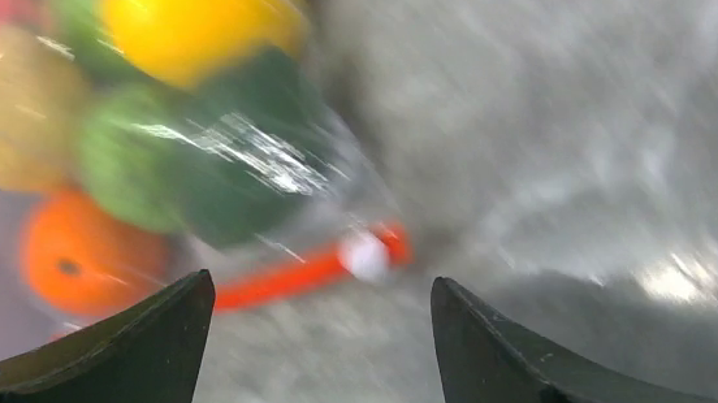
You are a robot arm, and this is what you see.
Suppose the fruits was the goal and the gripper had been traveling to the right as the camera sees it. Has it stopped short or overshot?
Overshot
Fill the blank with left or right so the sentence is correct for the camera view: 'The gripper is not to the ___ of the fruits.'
Left
